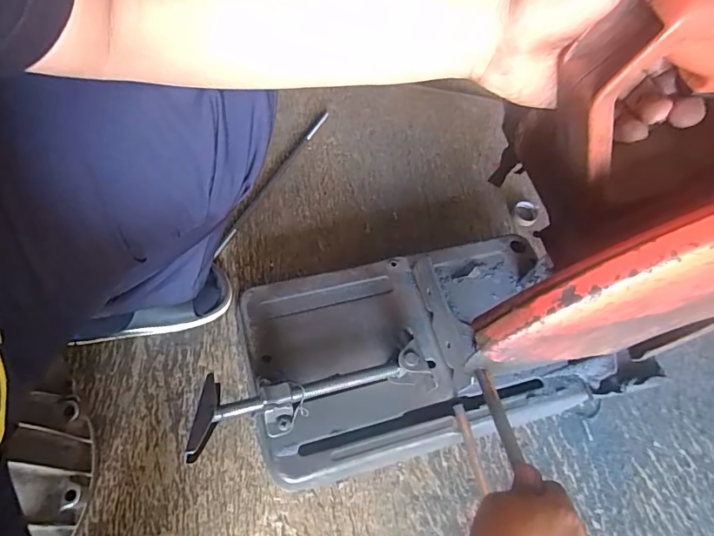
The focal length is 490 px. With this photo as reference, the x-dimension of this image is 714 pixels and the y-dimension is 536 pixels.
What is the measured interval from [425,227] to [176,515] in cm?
54.3

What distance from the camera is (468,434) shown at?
0.602m

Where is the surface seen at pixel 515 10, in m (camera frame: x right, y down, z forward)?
(0.073, -0.119, 0.230)

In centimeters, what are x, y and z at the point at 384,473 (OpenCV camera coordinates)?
(3.5, 26.6, 63.3)

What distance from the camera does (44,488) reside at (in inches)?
19.95

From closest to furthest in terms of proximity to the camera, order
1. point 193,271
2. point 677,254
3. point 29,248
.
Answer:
point 677,254
point 29,248
point 193,271

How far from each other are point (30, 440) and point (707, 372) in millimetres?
913

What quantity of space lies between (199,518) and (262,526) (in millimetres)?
77

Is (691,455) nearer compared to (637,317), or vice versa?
(637,317)

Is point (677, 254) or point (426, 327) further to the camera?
point (426, 327)

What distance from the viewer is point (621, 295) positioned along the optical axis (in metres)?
0.254

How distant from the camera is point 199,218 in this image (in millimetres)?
390

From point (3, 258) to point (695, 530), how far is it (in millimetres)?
842

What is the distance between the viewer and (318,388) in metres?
0.571

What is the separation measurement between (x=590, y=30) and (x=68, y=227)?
36.0 centimetres

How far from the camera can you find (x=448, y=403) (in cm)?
62.0

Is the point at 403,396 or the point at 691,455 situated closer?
the point at 403,396

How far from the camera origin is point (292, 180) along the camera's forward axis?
0.807 meters

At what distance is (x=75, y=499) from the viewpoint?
535 mm

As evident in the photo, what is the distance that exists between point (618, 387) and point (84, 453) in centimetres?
65.4

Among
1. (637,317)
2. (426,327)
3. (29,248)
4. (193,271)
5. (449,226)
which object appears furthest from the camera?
(449,226)

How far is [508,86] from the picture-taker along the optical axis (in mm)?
264

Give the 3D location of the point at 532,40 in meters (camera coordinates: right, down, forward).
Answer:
(0.083, -0.108, 0.236)
